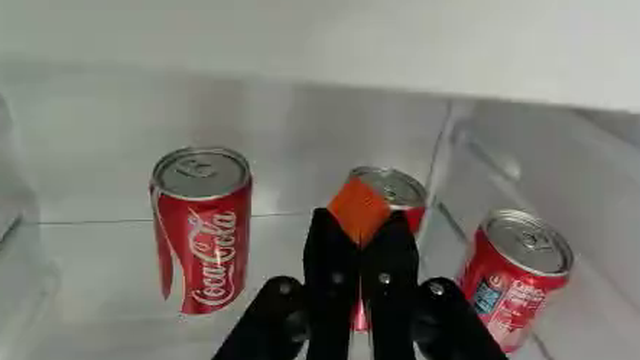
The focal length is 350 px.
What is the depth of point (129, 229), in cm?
31.0
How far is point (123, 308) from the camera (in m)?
0.345
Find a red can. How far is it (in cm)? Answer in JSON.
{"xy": [200, 184], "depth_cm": 19.8}
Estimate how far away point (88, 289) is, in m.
0.326
